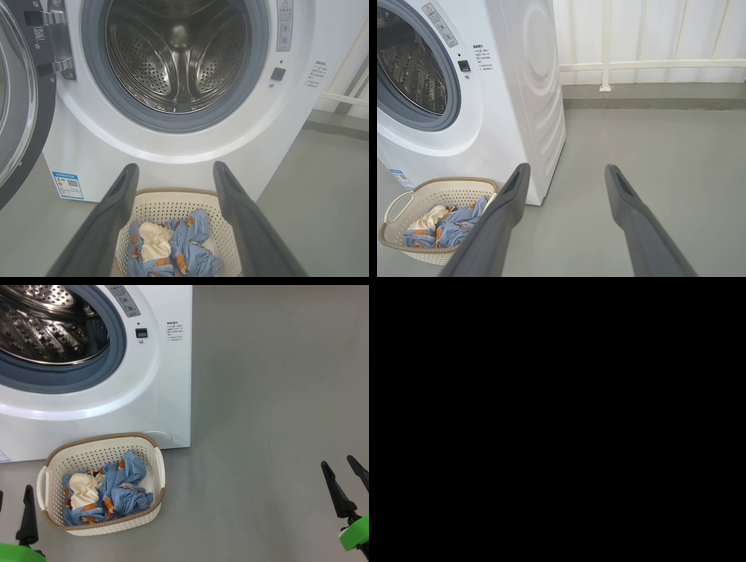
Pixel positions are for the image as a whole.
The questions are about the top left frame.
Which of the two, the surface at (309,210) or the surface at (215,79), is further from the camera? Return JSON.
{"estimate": "surface at (309,210)"}
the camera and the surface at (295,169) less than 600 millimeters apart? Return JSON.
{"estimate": false}
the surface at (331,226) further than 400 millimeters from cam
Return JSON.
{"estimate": true}
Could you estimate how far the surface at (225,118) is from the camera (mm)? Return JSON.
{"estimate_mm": 419}
